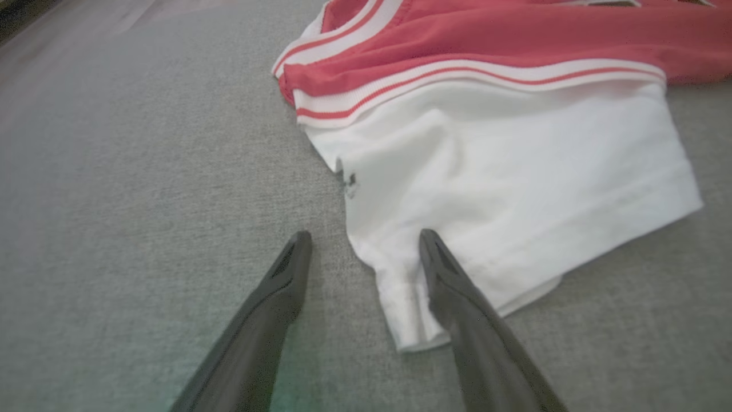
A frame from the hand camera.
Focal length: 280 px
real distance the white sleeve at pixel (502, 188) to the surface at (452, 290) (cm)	5
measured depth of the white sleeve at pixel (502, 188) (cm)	10
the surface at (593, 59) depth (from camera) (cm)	12
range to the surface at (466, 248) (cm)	10
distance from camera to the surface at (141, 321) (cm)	9
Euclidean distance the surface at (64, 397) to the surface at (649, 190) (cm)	20
